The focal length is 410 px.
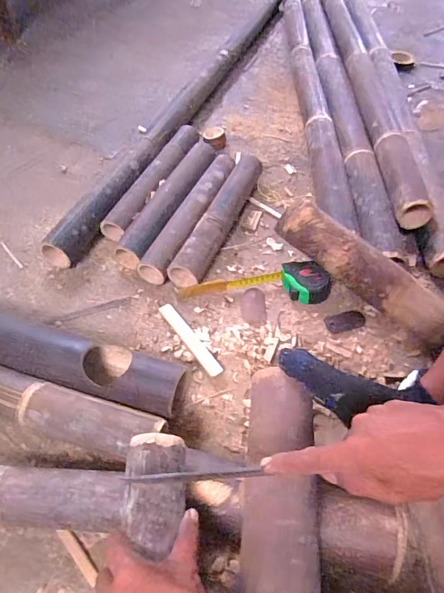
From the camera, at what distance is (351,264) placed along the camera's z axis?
0.668 meters

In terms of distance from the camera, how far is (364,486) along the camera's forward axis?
342 mm

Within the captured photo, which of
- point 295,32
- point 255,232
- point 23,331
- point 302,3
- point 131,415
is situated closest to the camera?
point 131,415

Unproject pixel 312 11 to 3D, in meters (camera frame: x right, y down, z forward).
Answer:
(0.329, -1.033, 1.489)

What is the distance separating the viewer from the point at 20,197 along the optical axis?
89.8 cm

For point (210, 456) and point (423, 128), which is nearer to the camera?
point (210, 456)

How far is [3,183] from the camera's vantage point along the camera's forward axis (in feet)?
3.021

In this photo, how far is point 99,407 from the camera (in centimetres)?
54.0

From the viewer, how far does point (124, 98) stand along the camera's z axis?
1.157m

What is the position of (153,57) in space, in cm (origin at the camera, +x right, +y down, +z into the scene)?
(-23.4, -82.1, 141.1)

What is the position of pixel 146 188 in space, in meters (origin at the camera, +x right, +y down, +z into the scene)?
(-0.156, -0.222, 0.844)

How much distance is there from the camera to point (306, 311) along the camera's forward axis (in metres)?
0.717

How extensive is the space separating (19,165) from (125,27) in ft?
2.614

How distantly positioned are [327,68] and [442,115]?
0.344m

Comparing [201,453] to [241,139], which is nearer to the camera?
[201,453]

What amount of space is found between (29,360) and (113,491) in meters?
0.236

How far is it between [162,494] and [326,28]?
1.469m

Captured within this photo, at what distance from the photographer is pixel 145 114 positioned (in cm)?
112.8

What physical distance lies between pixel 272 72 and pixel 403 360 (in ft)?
3.345

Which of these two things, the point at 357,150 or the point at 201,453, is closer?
the point at 201,453

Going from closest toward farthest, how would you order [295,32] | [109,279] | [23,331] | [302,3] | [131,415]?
1. [131,415]
2. [23,331]
3. [109,279]
4. [295,32]
5. [302,3]

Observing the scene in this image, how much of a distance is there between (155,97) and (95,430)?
96.9 centimetres

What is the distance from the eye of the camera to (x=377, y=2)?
5.340 feet
